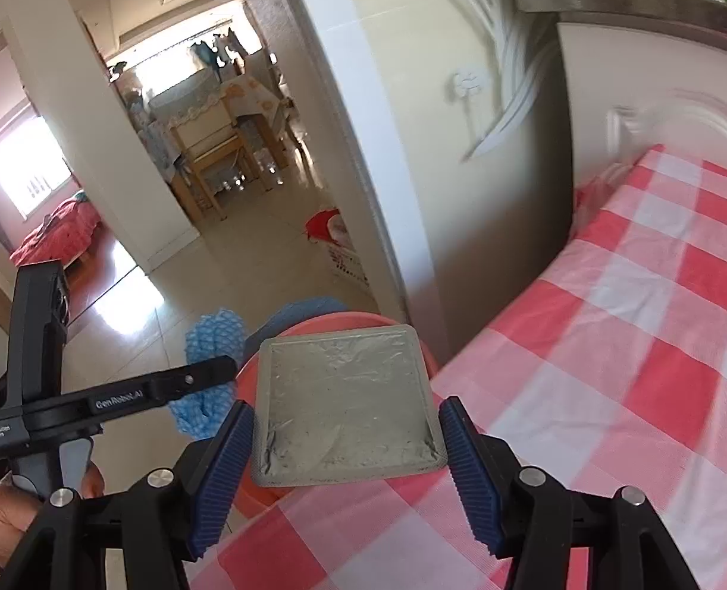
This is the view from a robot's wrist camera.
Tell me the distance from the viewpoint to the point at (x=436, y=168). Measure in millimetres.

448

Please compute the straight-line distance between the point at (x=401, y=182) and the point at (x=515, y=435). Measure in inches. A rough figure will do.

11

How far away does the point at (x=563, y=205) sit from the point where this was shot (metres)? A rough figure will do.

0.66

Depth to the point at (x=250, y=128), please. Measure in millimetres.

2193

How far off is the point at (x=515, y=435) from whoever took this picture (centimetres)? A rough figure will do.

17

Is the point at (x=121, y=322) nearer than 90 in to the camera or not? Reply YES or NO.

YES

